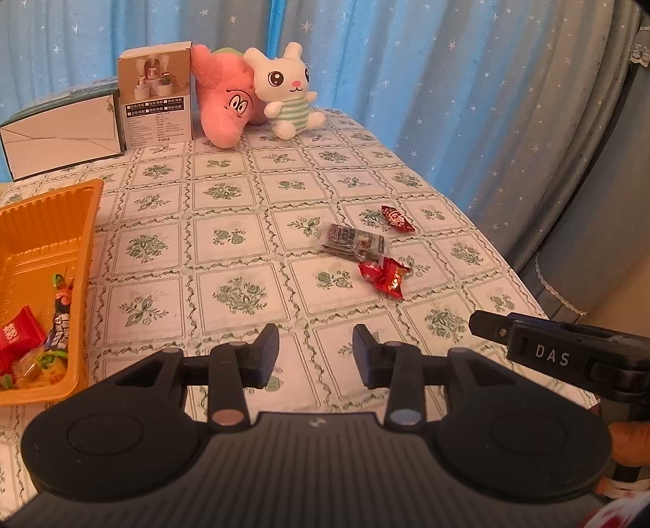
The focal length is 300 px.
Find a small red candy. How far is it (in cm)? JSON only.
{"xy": [397, 219], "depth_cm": 39.4}
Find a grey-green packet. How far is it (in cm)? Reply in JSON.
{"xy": [351, 240], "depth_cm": 34.2}
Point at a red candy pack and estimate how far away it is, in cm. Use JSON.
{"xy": [384, 274], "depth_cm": 32.4}
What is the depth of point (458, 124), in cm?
79.3
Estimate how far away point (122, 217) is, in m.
0.338
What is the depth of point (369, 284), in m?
0.327
